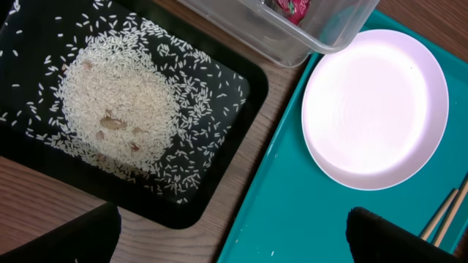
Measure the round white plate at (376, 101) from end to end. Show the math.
Physical span: about 18.7 cm
Edges: (375, 30), (375, 189)
Apparent span = 189 - 30 = 159 px
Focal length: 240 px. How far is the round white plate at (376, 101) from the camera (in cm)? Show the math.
Depth = focal length * physical span / apparent span = 240 * 18.7 / 159 = 28.2 cm
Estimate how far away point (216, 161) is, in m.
0.277
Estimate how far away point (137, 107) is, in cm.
25.7
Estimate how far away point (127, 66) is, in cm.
25.1
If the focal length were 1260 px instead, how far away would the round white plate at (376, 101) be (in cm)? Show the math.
Depth = focal length * physical span / apparent span = 1260 * 18.7 / 159 = 148.2 cm
